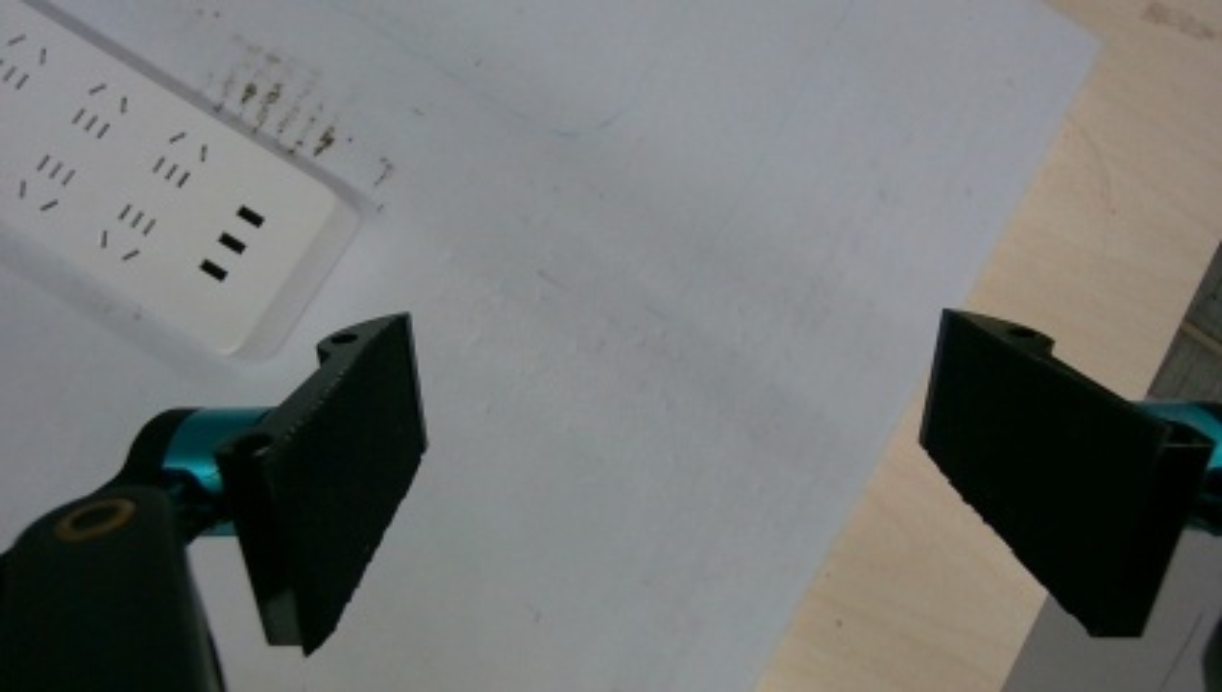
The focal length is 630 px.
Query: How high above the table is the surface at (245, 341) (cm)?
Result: 2.9
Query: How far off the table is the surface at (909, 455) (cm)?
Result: 0.0
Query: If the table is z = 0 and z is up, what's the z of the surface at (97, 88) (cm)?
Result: 2.9
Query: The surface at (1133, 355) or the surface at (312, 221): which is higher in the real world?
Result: surface at (312, 221)
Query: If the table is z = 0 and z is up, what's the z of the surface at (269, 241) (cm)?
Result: 3.0
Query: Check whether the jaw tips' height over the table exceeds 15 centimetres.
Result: yes
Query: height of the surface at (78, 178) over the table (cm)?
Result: 2.9
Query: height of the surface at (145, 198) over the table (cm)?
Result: 2.9
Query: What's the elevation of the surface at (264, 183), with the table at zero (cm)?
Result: 2.9
